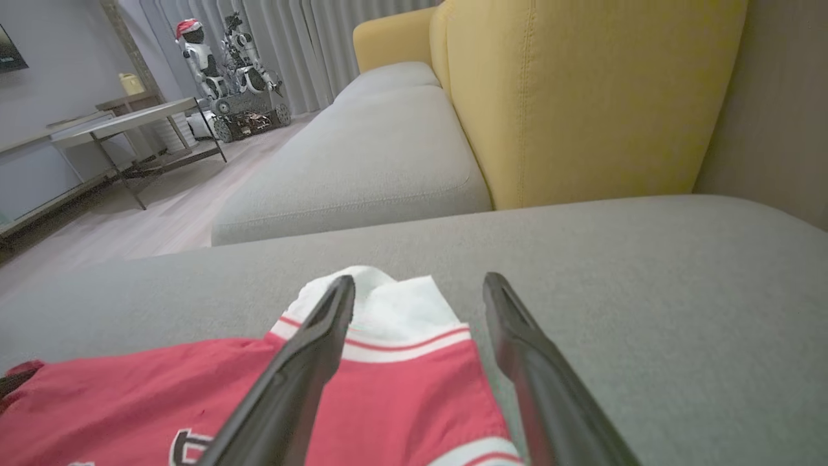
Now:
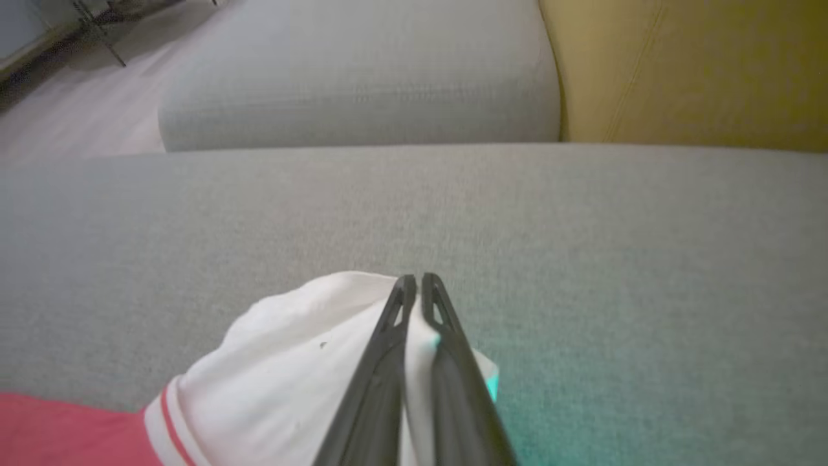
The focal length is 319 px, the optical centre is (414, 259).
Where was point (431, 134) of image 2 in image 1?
[408, 222]
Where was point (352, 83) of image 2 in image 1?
[354, 197]
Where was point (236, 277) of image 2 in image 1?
[304, 284]
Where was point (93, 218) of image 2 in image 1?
[194, 277]
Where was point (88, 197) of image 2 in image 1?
[184, 269]
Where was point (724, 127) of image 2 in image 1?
[581, 195]
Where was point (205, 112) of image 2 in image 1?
[250, 223]
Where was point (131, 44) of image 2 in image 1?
[151, 192]
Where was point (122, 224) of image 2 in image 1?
[218, 276]
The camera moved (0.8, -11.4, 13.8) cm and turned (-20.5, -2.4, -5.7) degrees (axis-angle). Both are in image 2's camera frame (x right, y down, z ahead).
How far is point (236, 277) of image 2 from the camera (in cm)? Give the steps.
Same point in image 1: (304, 284)
Lens distortion: small
Corrected for the turn = (304, 284) rotated by (20.5, 2.4, 5.7) degrees = (318, 157)
Shift in y = 157 - 277 = -120 px
Pixels from centre = 157 - 259 = -102 px
Depth = (focal length · move down - pixels from centre · move ahead) / shift = (319 · (-11.4) - (-102) · 13.8) / (-120) = (-3636.6 - (-1407.6)) / (-120) = -2229 / (-120) = 18.6 cm
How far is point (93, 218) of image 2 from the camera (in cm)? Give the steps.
Same point in image 1: (194, 277)
Lens distortion: too large to triangulate
Depth by eye ≈ 25.5 cm
